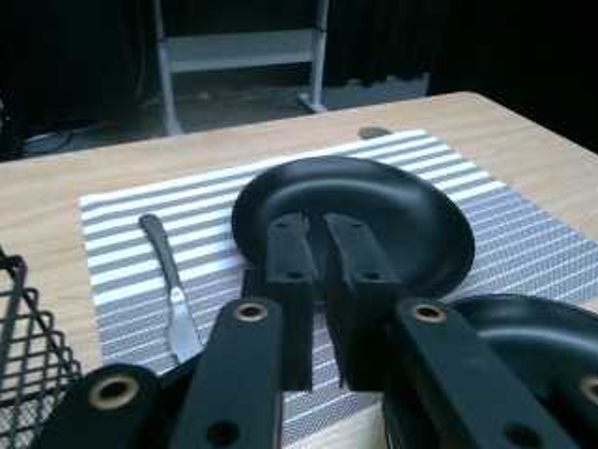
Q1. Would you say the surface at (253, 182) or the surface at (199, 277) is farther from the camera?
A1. the surface at (253, 182)

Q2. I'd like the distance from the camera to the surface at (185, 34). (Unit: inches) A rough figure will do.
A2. roughly 71 inches

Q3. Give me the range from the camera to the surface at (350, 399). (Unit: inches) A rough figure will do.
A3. roughly 10 inches

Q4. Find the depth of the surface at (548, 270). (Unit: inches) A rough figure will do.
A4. roughly 15 inches

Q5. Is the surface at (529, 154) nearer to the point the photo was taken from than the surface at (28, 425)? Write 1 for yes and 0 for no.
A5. 0

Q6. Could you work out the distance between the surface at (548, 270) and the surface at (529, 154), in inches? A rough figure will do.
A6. roughly 9 inches

